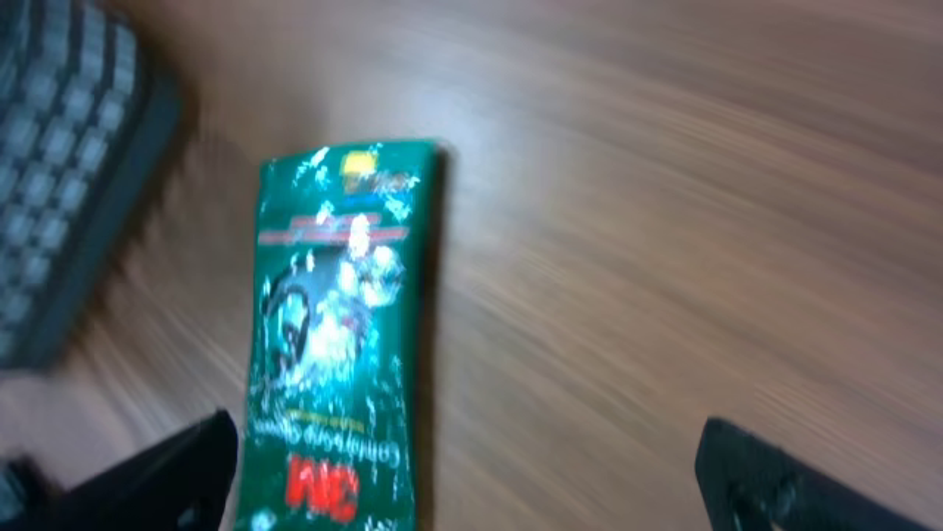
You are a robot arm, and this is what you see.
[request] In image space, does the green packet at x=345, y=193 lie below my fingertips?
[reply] No
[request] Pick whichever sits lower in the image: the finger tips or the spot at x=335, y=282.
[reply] The finger tips
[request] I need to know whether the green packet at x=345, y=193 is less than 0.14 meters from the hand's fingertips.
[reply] No
